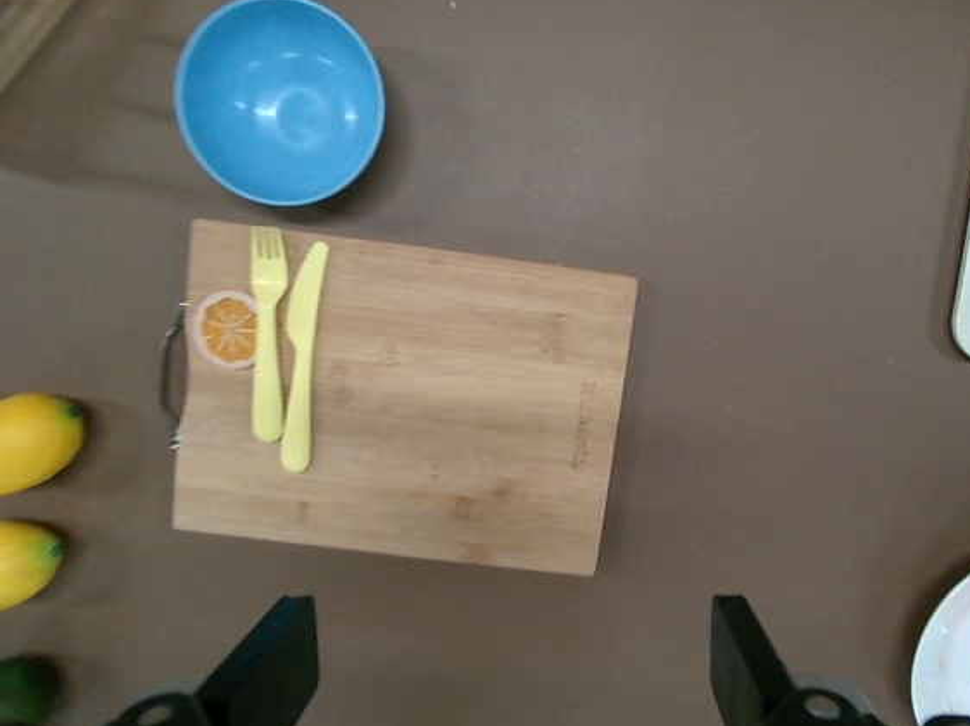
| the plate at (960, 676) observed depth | 56.2 cm |
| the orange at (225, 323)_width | 4.6 cm |
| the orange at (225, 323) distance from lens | 49.0 cm |
